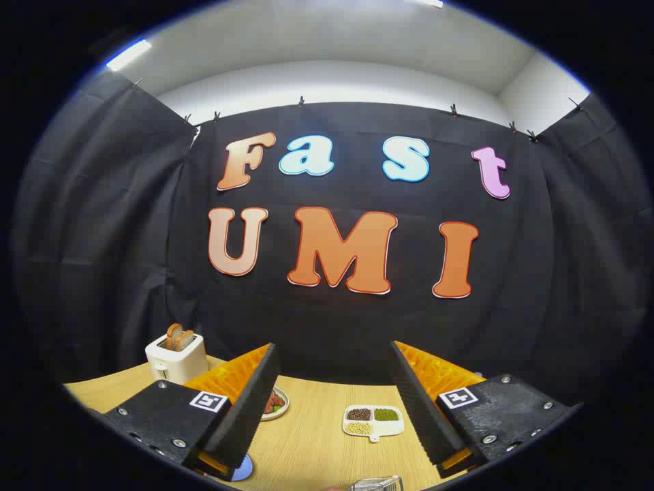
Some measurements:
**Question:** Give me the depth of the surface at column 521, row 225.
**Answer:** Approx. 25.5 inches

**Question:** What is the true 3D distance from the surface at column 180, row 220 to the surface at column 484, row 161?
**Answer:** Approx. 56.6 inches

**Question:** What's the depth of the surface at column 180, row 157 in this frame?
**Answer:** Approx. 37.6 inches

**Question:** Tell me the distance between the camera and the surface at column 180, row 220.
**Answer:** Approx. 36.8 inches

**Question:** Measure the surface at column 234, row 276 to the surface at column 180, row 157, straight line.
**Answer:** Approx. 32.9 inches

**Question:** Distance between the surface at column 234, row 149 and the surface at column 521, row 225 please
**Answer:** Approx. 53.4 inches

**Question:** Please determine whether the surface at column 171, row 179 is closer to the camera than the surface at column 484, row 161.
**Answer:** No

